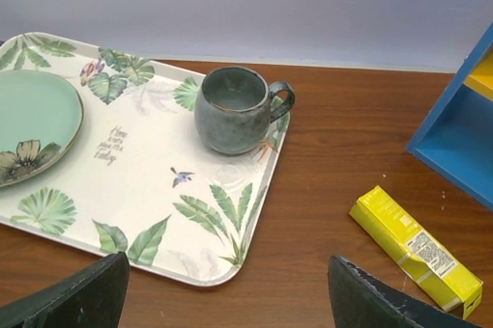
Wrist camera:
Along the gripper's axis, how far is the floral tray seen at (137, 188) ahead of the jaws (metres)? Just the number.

0.241

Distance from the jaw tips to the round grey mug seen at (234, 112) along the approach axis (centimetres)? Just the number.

27.9

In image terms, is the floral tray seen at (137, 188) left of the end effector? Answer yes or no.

yes

